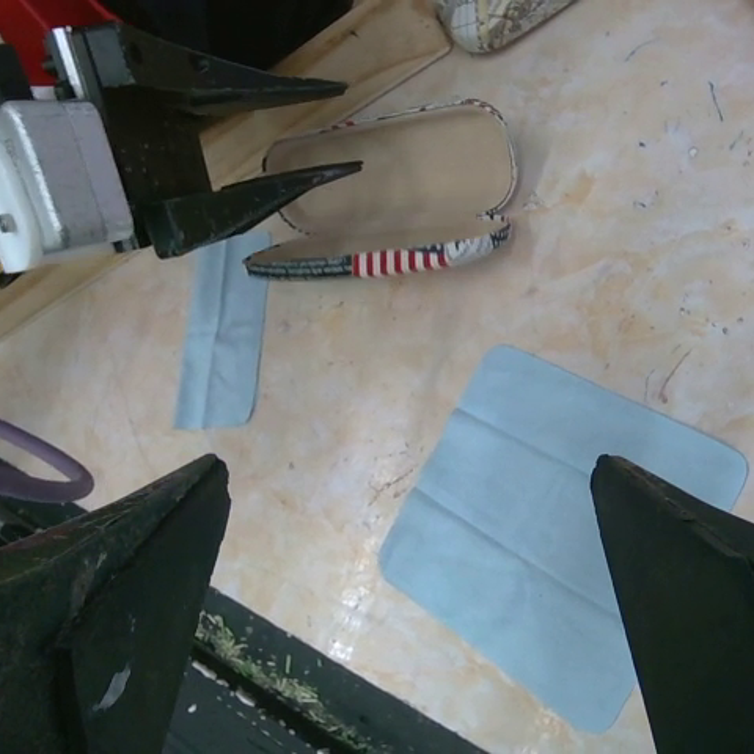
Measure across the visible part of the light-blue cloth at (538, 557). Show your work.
Actual size: about 13.8 cm
Opposite edges: (485, 656), (625, 399)
Apparent size = sqrt((625 - 485)^2 + (656 - 399)^2) = 293 px
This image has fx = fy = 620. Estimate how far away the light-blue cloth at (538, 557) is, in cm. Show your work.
Distance = focal length * actual size / apparent size = 620 * 13.8 / 293 = 29.2 cm
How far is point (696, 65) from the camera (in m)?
0.310
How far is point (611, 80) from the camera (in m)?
0.330
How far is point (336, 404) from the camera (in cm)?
36.1
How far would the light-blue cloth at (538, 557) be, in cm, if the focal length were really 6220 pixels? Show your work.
Distance = focal length * actual size / apparent size = 6220 * 13.8 / 293 = 293.0 cm
